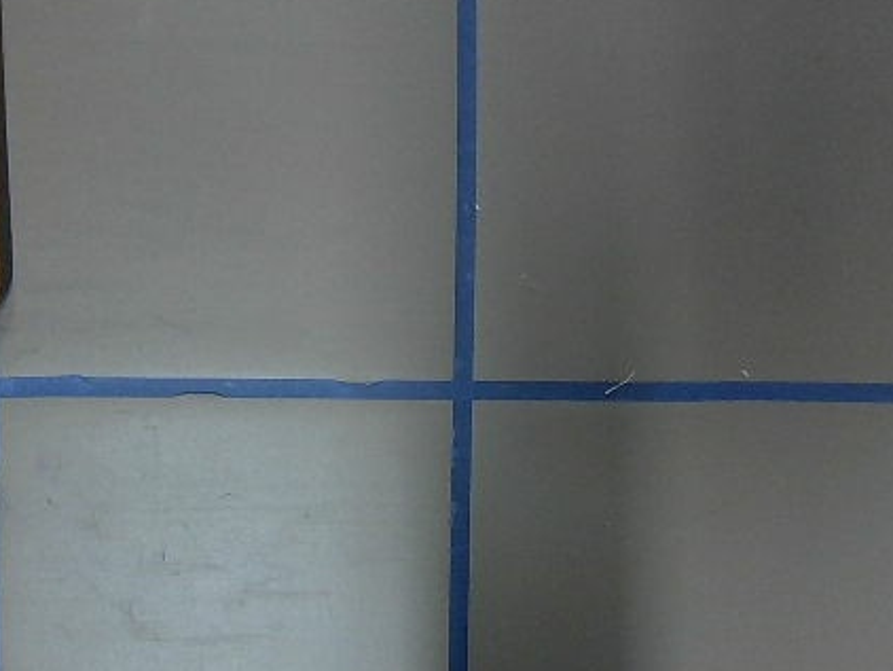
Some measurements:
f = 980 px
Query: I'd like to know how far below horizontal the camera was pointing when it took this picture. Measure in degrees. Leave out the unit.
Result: 86
